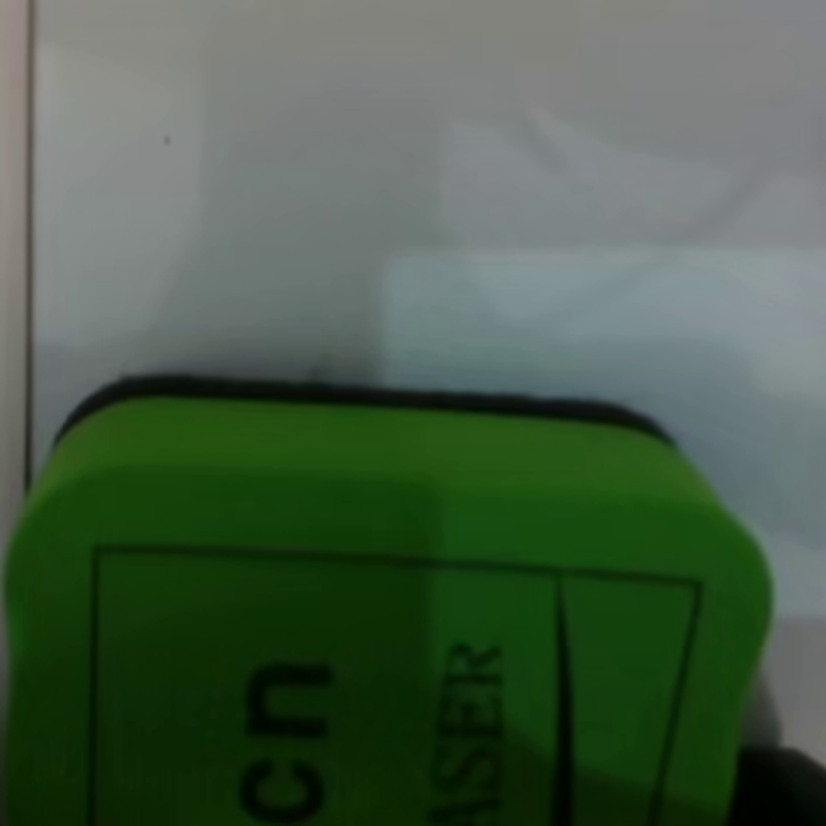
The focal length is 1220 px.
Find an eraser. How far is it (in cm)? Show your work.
Position in the image: (382, 669)
Edges: (9, 673), (752, 673)
Apparent size = 752 - 9 = 743 px
Actual size ~ 5.9 cm
Depth = focal length * actual size / apparent size = 1220 * 5.9 / 743 = 9.7 cm
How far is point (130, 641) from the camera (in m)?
0.096
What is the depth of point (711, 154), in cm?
10.6
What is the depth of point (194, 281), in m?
0.109
